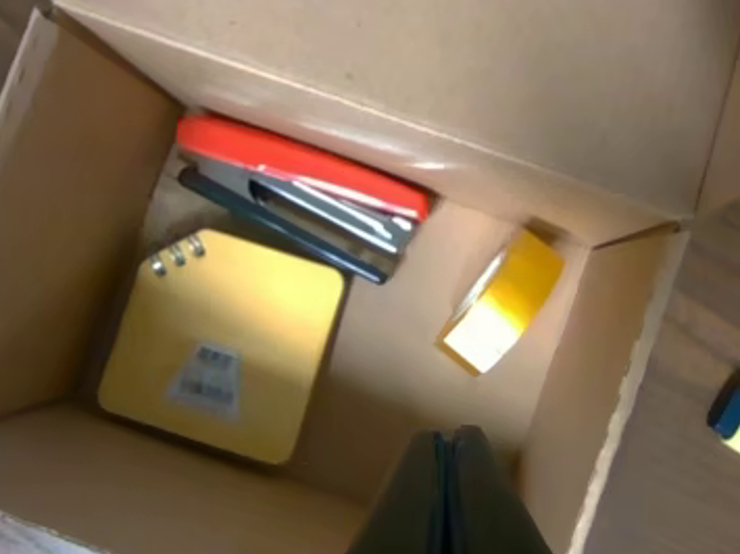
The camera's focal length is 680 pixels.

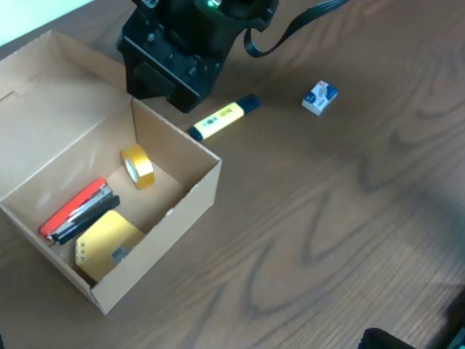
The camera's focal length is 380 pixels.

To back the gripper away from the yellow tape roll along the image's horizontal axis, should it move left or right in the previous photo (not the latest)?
left
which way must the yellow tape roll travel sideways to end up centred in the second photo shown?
right
